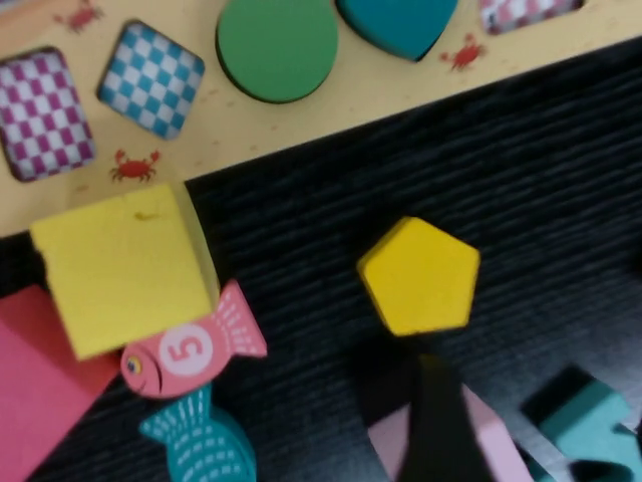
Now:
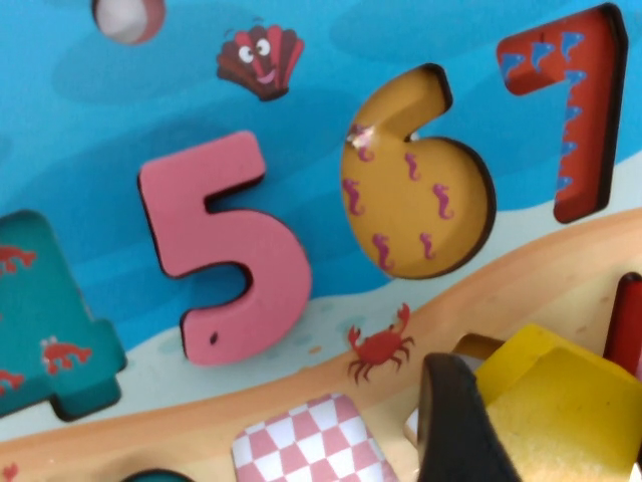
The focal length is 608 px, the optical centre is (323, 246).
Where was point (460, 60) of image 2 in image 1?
out of view
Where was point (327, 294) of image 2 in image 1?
out of view
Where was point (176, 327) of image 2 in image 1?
out of view
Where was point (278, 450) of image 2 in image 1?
out of view
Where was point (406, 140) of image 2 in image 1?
out of view
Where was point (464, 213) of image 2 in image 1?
out of view
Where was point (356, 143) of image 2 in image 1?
out of view
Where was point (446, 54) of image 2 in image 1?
out of view
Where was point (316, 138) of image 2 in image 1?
out of view
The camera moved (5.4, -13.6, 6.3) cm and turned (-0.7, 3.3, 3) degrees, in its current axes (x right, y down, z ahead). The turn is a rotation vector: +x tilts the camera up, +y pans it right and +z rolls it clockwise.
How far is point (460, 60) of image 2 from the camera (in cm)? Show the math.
Match in image 1: out of view, so can't triangulate
Depth by eye ~ 12.0 cm
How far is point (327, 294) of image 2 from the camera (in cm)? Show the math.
Match in image 1: out of view, so can't triangulate
Depth by eye ~ 11.9 cm
